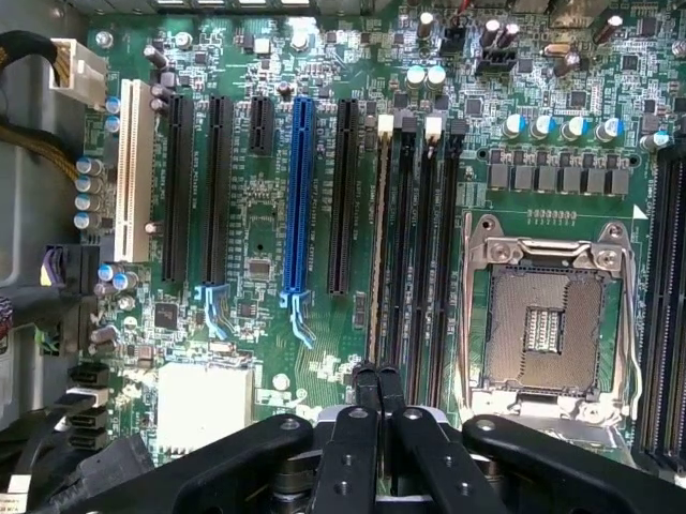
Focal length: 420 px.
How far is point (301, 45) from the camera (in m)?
0.200
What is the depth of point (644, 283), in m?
0.188
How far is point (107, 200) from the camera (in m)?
0.212
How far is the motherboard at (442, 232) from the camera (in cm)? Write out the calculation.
Real size ≈ 27.4 cm
Edges: (83, 232), (654, 232)
Size in pixels = 654 − 83 = 571 px
Depth = focal length × real size ÷ size in pixels = 420 × 27.4 ÷ 571 = 20.2 cm
